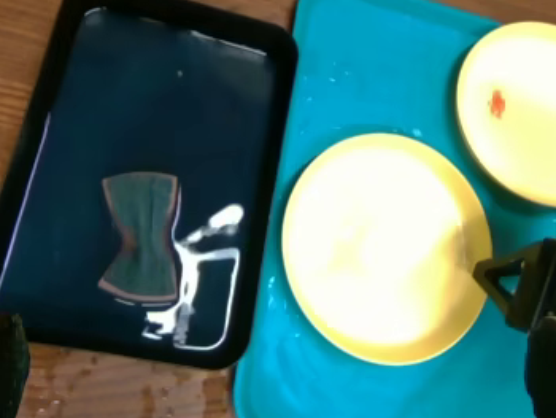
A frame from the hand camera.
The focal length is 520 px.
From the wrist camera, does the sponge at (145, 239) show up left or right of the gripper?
Left.

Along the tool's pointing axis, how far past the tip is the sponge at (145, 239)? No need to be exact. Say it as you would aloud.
Twenty-four centimetres.

